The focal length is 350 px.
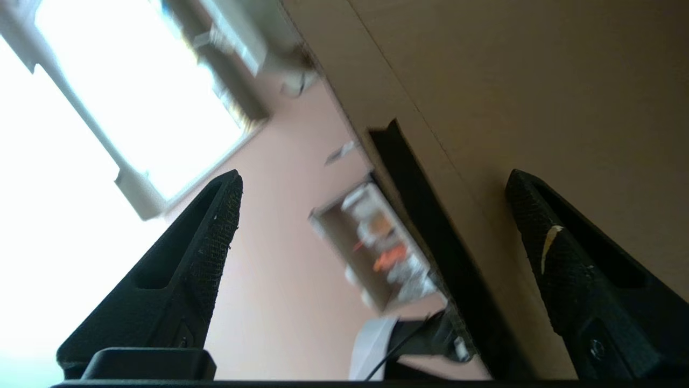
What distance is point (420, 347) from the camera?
49.7 centimetres
